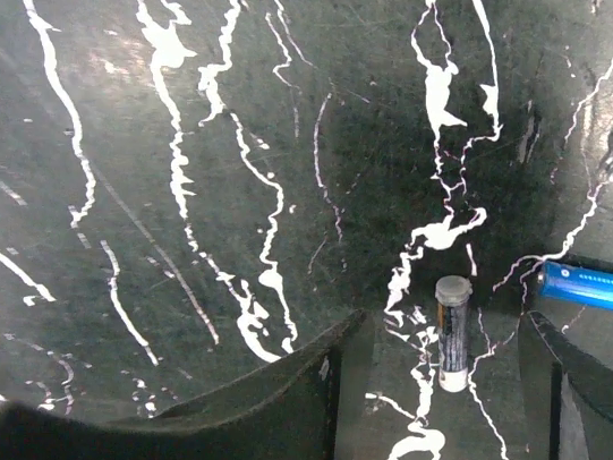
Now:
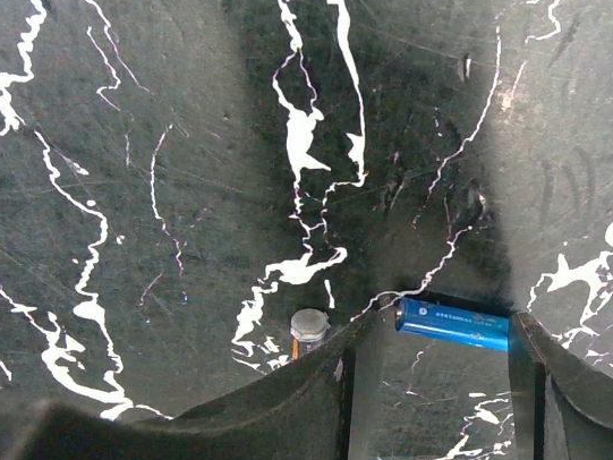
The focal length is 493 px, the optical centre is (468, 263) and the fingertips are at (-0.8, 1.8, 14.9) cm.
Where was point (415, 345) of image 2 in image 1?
[560, 317]
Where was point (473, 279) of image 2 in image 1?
out of view
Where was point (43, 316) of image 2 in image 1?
[238, 284]
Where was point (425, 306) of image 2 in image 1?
[567, 268]
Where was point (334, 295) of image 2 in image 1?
[476, 260]
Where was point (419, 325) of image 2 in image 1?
[564, 291]
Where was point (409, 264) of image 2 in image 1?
[549, 224]
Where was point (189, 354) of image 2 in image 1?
[348, 323]
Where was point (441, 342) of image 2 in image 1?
[588, 313]
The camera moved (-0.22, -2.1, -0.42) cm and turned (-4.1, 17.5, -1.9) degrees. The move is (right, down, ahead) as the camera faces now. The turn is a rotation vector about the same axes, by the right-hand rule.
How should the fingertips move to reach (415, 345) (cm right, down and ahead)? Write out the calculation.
Match in image 1: (560, 317)
Lens distortion: small
Corrected for the turn = (560, 317) rotated by (4.1, -17.5, 1.9) degrees = (407, 281)
Shift in y = 281 - 345 = -64 px
Pixels from centre = 281 - 263 = 18 px
Depth = (focal length × move down - pixels from centre × move ahead) / shift = (493 × (-2.1) - 18 × (-0.42)) / (-64) = (-1035.3 - (-7.56)) / (-64) = -1027.74 / (-64) = 16.1 cm
Right of the camera = (x - centre x) × depth / focal length = (415 - 468) × 16.1 / 493 = -1.7 cm
Down from the camera = (y - centre y) × depth / focal length = (345 - 263) × 16.1 / 493 = 2.7 cm
Offset = (right, down, depth) - fingertips = (-1.7, 2.7, 16.1) - (-0.8, 1.8, 14.9) = (-0.9, 0.9, 1.2) cm
Between the fingers? maybe
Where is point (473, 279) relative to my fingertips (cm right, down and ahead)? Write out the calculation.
Match in image 1: out of view, so can't triangulate
Depth by eye ≈ 15.0 cm
Right of the camera = (x - centre x) × depth / focal length = (473 - 468) × 15.0 / 493 = 0.2 cm
Down from the camera = (y - centre y) × depth / focal length = (279 - 263) × 15.0 / 493 = 0.5 cm
Offset = (right, down, depth) - fingertips = (0.2, 0.5, 15.0) - (-0.8, 1.8, 14.9) = (1.0, -1.3, 0.1) cm
Between the fingers? maybe
